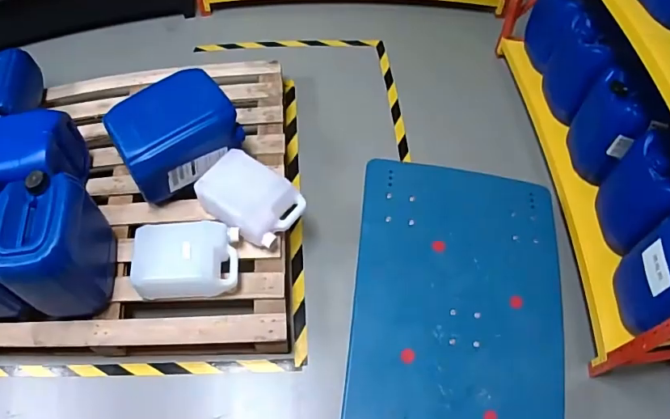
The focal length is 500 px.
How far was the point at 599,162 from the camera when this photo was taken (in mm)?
1659

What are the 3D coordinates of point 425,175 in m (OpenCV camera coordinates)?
(0.295, -0.116, 1.614)

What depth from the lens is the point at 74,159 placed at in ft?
4.687

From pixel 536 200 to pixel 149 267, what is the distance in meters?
1.265

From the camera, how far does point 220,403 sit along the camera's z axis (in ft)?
4.591

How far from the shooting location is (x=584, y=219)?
1668 mm

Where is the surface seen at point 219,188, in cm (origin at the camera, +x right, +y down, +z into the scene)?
(-34.9, -6.8, 148.6)

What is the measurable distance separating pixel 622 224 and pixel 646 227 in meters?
0.139

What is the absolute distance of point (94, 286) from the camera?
1269 mm

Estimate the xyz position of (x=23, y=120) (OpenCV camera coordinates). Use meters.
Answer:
(-1.024, -0.345, 1.420)

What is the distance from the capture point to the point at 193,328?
4.468 feet

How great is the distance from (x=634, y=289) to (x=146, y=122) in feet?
5.408

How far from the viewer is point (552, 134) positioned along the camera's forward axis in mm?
1817

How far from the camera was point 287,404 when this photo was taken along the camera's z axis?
1383 mm

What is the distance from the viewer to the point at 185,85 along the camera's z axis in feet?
5.059
